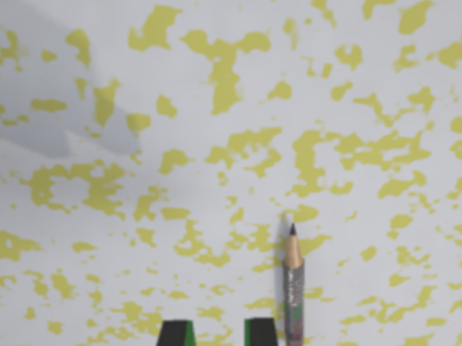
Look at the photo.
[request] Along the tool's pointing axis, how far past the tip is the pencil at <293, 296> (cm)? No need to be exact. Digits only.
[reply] 5
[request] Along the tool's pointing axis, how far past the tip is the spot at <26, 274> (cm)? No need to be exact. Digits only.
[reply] 5
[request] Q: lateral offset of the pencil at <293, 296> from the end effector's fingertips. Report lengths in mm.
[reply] right by 27
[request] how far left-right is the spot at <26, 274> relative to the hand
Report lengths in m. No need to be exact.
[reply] left by 0.09
